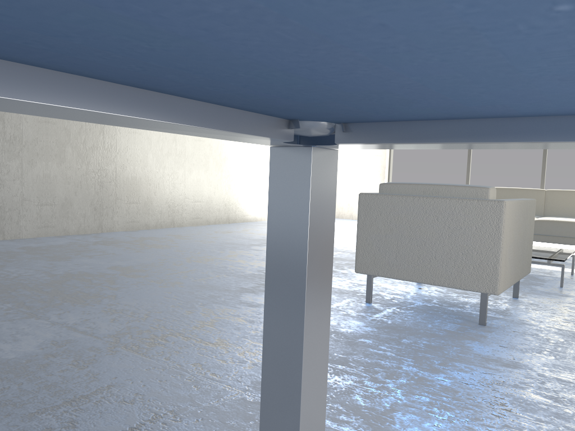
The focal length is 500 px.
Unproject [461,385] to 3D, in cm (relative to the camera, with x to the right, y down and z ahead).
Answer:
(57, 56, 163)

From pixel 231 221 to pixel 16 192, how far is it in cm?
297

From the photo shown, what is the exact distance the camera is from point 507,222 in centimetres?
232

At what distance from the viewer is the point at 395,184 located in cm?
263

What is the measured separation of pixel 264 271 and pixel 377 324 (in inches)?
51.4

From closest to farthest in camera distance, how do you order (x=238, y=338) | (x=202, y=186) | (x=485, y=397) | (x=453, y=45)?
(x=453, y=45), (x=485, y=397), (x=238, y=338), (x=202, y=186)

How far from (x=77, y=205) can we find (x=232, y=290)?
289 cm

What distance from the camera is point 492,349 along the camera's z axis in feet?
6.59

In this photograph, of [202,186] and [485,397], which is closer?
[485,397]

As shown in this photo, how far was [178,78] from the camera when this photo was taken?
527 millimetres

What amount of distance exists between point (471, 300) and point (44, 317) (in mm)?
2225

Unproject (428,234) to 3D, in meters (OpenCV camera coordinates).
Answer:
(0.70, 0.10, 2.46)

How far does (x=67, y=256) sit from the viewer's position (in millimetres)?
3750

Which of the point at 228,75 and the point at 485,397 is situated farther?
the point at 485,397

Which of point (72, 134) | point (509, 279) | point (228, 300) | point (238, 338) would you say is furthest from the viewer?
point (72, 134)

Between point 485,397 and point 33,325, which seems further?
point 33,325

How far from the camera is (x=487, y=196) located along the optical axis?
2.36m

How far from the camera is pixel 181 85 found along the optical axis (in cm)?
57

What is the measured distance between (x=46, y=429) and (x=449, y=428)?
1046 mm

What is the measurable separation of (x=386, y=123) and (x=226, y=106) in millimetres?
276

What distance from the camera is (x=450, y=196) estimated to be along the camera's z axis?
2.46m

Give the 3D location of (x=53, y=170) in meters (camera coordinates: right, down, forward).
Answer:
(-2.26, -0.44, 4.81)

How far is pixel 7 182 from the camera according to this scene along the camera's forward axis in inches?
176
